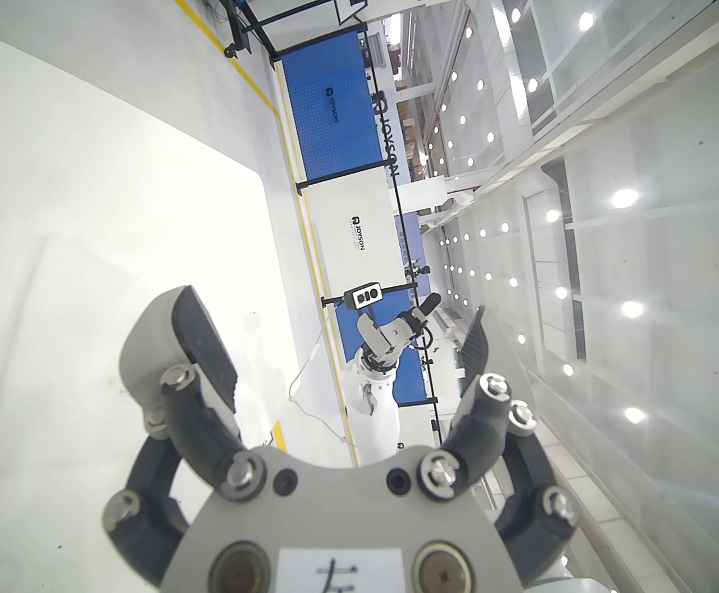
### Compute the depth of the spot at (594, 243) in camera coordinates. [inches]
152.9 in

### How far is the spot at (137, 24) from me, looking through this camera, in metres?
1.102 m

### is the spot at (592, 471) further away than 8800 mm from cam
nope

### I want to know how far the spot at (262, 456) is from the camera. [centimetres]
6.3 cm

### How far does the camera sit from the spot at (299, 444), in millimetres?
2107 mm

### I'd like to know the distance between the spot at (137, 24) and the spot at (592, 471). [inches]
302.3 in

